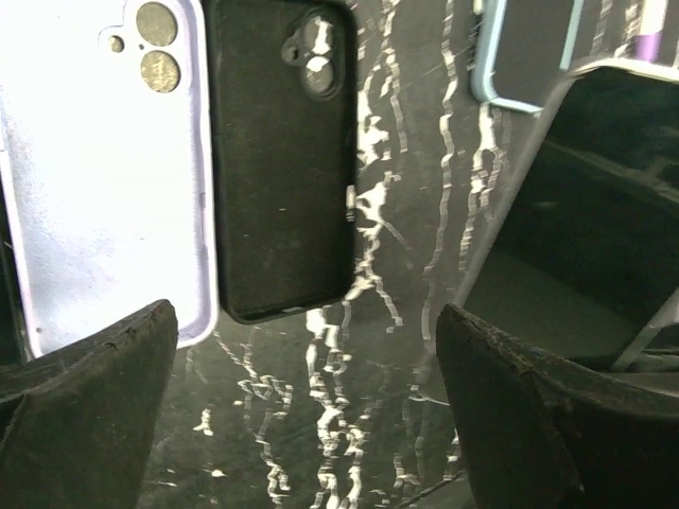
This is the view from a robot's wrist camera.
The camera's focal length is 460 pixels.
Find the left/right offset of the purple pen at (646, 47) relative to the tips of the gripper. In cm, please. Right by 26.8 cm.
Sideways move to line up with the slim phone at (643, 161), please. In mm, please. Right by 95 mm.
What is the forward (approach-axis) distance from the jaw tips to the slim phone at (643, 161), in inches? ~0.8 in.
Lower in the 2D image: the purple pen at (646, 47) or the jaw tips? The jaw tips.
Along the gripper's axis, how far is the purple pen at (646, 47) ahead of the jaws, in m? ~0.277 m.
